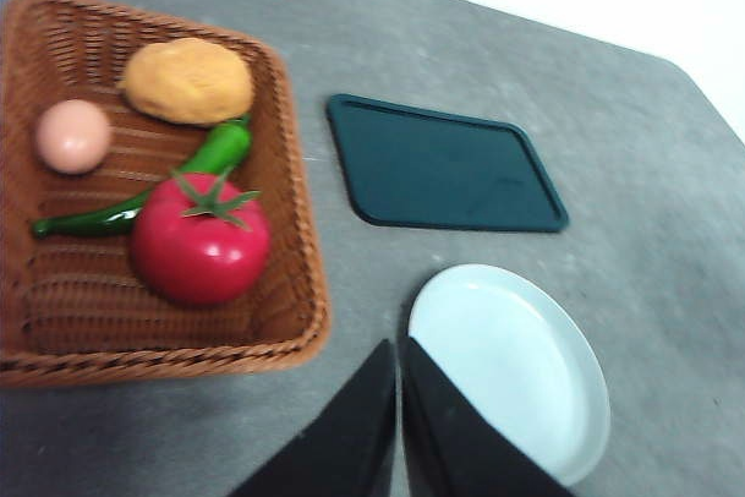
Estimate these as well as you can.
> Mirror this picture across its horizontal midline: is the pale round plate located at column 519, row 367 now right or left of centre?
Right.
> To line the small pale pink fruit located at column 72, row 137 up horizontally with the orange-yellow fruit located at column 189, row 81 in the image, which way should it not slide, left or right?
Left.
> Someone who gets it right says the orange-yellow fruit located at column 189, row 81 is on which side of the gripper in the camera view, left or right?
Left.
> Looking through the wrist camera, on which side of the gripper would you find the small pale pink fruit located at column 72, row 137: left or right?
Left.
